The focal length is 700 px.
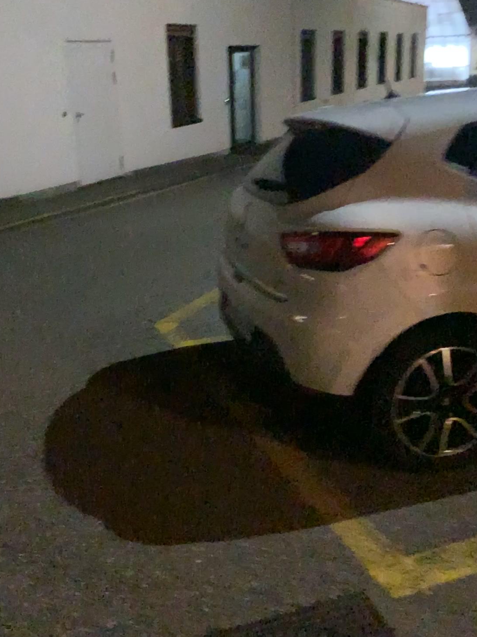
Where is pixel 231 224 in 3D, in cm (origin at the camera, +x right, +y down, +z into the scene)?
(-4, -48, 352)

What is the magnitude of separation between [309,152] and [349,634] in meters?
1.78

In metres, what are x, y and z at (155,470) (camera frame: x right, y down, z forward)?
(-0.33, 0.60, 2.82)

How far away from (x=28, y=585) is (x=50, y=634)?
0.24 meters

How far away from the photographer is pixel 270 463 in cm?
282

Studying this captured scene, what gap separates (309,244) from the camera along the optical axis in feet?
8.73

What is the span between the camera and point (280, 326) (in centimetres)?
295

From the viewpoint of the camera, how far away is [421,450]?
2638mm

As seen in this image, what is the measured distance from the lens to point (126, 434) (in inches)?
123

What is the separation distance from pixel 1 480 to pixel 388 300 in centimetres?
166

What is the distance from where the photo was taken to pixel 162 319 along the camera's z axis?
452 centimetres

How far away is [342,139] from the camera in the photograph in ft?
9.03

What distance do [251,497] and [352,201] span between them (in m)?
1.15

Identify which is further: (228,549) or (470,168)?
(470,168)

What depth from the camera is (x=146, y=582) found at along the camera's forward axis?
2208 millimetres

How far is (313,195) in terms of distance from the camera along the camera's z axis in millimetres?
2735

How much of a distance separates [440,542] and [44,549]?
4.29 feet

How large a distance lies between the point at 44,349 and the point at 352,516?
2.32 metres

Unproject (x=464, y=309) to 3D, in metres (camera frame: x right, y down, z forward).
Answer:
(0.79, -0.03, 2.44)
